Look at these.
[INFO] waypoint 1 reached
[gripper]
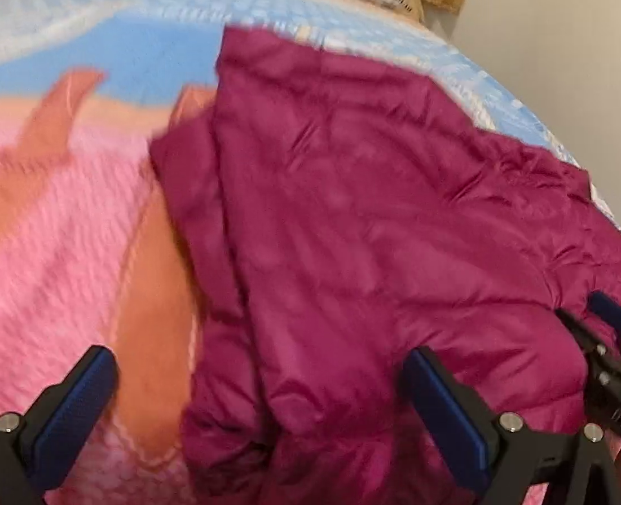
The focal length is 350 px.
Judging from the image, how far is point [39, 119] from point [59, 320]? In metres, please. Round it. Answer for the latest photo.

0.16 metres

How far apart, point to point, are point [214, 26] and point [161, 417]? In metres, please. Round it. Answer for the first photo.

0.44 metres

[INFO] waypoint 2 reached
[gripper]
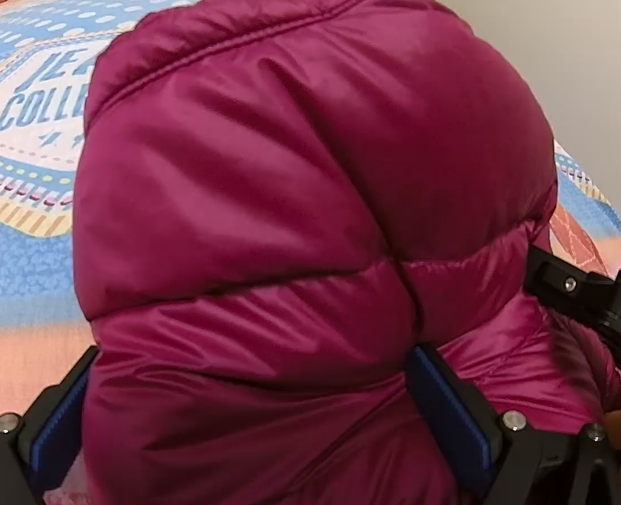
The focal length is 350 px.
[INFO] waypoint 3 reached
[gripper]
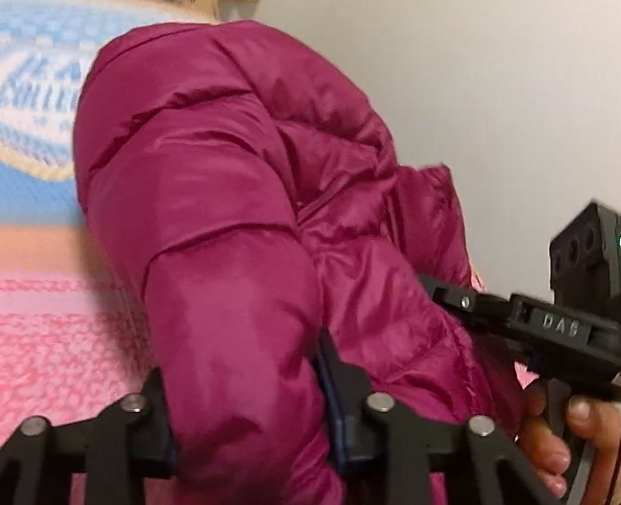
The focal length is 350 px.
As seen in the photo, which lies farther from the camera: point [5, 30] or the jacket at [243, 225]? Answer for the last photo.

point [5, 30]

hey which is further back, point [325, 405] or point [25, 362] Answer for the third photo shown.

point [25, 362]

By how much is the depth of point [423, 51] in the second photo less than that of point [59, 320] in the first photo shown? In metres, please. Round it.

0.02 metres

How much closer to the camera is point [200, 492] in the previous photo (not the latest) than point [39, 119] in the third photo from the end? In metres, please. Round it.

0.10 metres

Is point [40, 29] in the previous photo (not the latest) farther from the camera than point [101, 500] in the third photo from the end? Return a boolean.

true

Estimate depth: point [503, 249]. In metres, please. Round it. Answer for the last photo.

1.14 metres

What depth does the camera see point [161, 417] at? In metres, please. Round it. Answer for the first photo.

0.09 metres

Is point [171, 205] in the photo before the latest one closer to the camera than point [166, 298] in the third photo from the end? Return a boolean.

true

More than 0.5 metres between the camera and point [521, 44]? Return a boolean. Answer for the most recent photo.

true

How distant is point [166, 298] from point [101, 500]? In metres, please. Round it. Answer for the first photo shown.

0.08 metres

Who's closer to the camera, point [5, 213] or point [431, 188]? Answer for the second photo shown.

point [431, 188]

